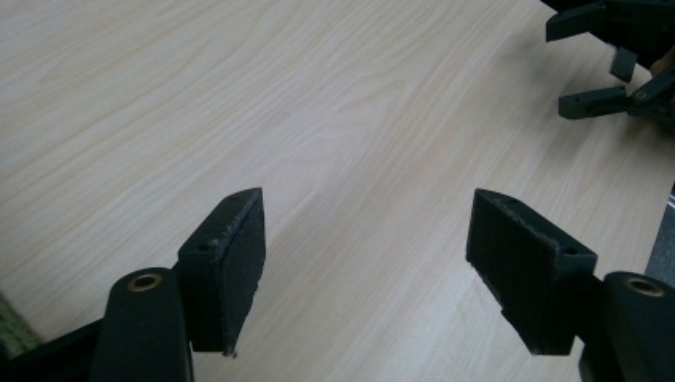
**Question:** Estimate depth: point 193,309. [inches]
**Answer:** 2.8 in.

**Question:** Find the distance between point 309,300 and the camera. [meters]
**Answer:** 0.211 m.

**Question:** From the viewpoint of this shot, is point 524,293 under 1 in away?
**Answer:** No.

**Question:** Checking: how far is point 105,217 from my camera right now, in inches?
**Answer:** 8.3 in.

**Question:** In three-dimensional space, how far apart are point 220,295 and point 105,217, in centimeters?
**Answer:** 18.3 cm.

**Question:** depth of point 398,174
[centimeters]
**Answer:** 25.9 cm.

